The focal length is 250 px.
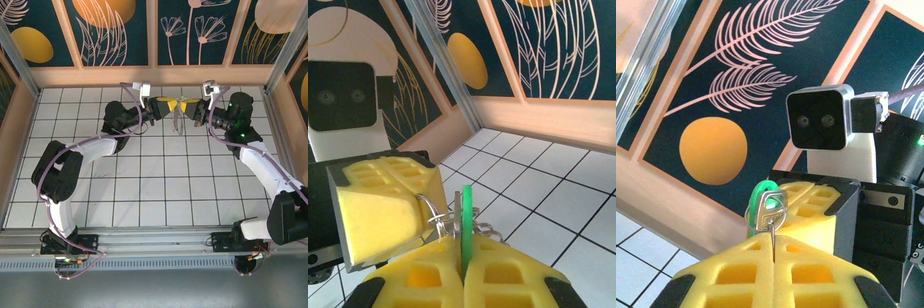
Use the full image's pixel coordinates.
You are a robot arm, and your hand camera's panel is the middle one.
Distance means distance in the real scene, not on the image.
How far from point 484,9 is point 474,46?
0.12m

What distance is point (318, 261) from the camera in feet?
0.49

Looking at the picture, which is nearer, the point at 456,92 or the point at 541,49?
the point at 541,49

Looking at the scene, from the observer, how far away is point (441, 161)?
835 millimetres

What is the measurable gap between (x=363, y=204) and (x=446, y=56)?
0.78 metres

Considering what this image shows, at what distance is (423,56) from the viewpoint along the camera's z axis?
79.1 cm

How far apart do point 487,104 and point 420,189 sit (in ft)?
2.44

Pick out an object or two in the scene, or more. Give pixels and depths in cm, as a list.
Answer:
- green key (465, 215): 7.1 cm

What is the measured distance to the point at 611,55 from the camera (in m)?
0.43

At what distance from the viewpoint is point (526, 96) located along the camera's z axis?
0.66m

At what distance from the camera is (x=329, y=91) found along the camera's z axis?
0.496 feet

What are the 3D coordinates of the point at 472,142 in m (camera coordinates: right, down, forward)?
(0.035, -0.039, 0.845)

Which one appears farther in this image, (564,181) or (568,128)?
(568,128)

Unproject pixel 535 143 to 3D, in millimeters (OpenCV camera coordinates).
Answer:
(195, -26, 678)

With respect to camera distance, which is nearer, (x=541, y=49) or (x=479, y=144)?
(x=541, y=49)

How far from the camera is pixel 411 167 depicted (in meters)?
0.14

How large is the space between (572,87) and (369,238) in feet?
1.76

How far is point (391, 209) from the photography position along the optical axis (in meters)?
0.10
